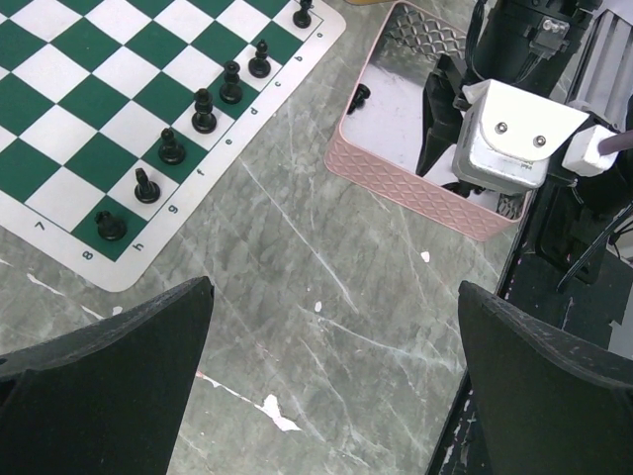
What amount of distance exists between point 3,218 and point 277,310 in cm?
19.8

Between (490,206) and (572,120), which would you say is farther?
(490,206)

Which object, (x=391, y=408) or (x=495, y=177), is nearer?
(x=495, y=177)

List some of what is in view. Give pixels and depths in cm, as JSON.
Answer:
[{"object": "board", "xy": [32, 109], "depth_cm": 33.5}]

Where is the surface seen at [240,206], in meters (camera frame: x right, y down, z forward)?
(-0.060, -0.025, 0.348)

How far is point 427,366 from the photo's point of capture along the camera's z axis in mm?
340

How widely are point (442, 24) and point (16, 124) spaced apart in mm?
367

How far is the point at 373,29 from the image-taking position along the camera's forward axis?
435mm

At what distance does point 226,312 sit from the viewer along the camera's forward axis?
32.1 centimetres

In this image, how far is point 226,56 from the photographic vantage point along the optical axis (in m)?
0.386

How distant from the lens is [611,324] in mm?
386

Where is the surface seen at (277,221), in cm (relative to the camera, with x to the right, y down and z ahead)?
(-3.1, -1.3, 35.1)

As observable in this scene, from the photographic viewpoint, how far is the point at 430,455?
320 mm

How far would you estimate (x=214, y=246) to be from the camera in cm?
33.4

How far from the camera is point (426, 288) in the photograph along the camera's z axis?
0.361 metres

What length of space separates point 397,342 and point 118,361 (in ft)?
0.908

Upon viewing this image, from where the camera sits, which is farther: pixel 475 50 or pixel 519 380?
pixel 475 50

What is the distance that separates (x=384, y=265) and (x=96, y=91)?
26.9 centimetres
